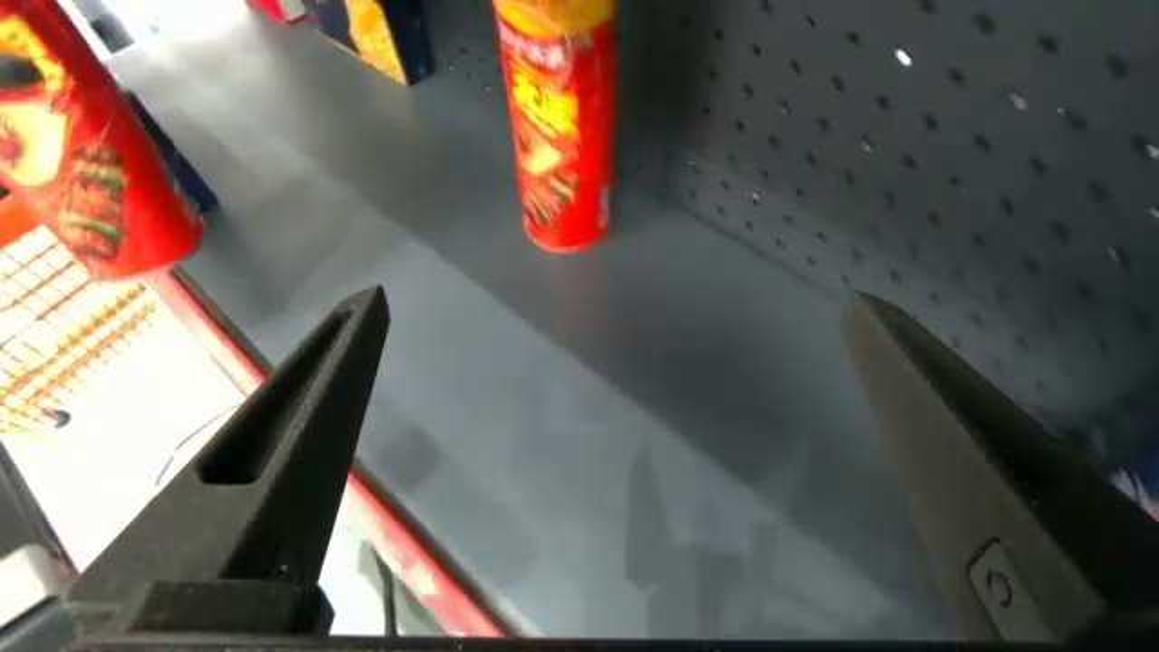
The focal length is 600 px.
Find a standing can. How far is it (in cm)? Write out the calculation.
Location: (551, 118)
Endpoints: (511, 126), (613, 126)
Apparent span = 613 - 511 = 102 px
Physical span ≈ 6.1 cm
Depth = focal length × physical span / apparent span = 600 × 6.1 / 102 = 35.9 cm
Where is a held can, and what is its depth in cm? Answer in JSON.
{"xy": [100, 154], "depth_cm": 30.1}
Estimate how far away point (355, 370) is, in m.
0.103
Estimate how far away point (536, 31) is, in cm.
29.9
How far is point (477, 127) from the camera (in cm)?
54.9
